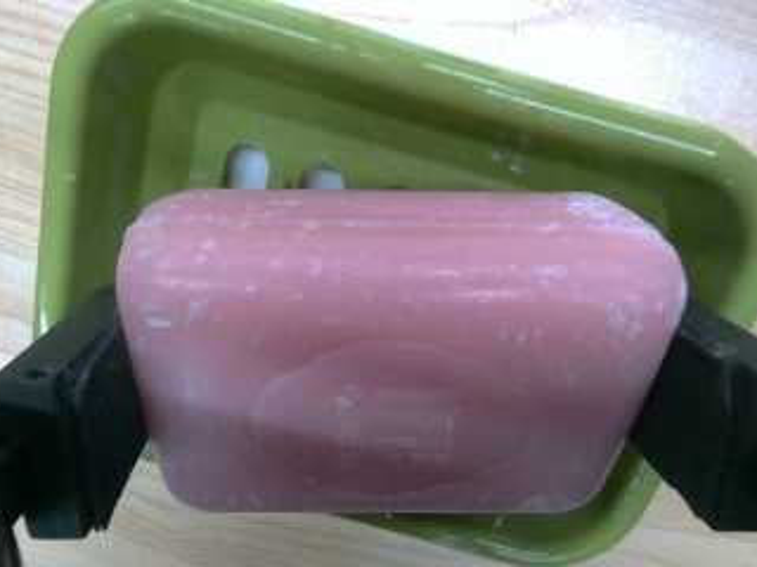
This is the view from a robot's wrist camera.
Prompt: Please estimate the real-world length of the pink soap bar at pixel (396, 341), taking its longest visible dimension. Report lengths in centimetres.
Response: ~7.2cm

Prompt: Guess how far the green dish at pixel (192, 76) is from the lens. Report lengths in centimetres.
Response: ~10.1cm

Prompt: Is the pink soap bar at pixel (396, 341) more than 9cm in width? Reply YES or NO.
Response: NO

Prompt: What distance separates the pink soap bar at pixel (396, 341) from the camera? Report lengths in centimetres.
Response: ~6.5cm

